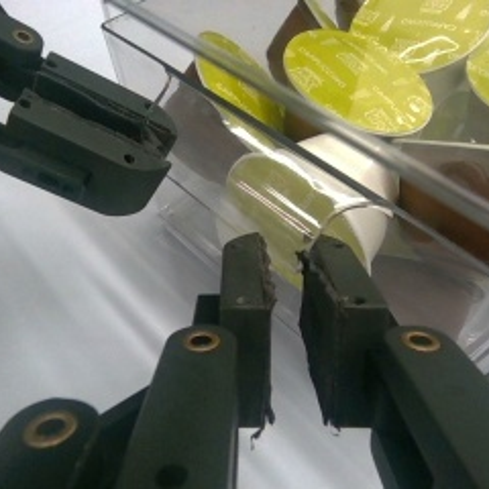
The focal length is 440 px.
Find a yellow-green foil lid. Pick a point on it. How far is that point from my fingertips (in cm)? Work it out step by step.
Where the fingertips would meet: at (278, 269), depth ≈ 11.2 cm
Yellow-green foil lid: at (345, 72), depth ≈ 13.9 cm
Ahead = object depth - fingertip depth = 13.9 - 11.2 = 2.7 cm
Right of the fingertips ≈ 2.3 cm
Down from the fingertips ≈ -6.0 cm
Straight-line distance = √(ahead² + right² + down²) = √(2.7² + 2.3² + (-6.0)²) = 7.0 cm
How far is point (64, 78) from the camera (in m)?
0.120
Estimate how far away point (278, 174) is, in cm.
10.7
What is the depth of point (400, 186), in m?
0.110
